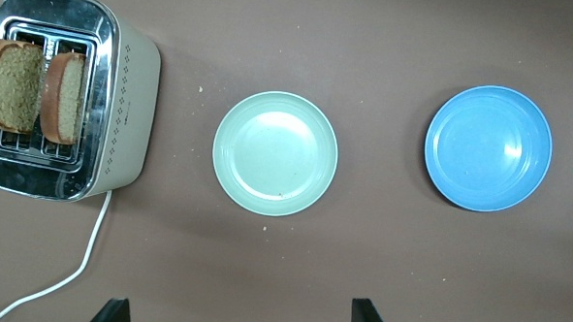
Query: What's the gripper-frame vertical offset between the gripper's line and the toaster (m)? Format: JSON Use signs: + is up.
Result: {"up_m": 0.207}
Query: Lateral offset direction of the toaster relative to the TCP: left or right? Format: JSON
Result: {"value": "left"}
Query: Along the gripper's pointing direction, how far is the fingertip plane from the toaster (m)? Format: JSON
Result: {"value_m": 0.291}
